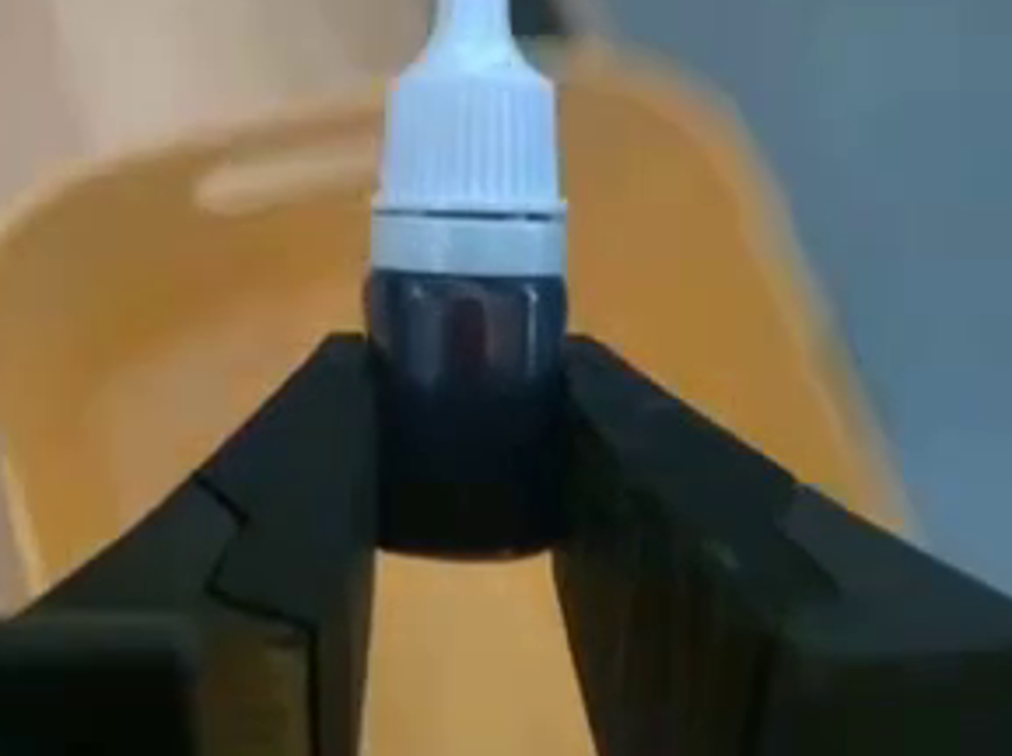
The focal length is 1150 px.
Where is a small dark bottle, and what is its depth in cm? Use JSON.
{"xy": [470, 218], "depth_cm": 9.7}
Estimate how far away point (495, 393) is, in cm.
9.5
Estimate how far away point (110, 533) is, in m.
0.24
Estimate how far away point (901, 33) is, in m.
1.26
